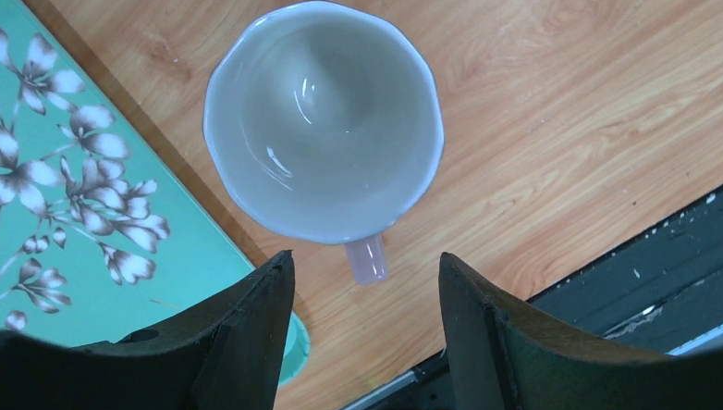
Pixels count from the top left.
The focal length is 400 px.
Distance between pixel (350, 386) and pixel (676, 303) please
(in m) approx 0.269 m
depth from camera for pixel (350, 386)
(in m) The camera is 0.335 m from pixel (350, 386).
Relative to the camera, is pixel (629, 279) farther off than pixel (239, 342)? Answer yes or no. Yes.
